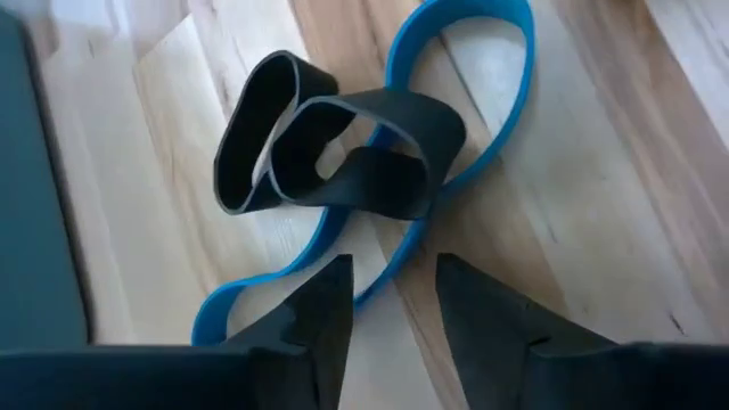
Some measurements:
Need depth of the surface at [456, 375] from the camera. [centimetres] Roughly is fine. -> 11 centimetres
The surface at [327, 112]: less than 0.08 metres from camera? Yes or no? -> no
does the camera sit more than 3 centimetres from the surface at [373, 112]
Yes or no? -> yes
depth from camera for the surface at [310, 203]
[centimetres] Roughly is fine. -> 10 centimetres
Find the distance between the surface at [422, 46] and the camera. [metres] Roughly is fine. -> 0.11 metres
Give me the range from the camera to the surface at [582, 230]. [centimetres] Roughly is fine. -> 9 centimetres
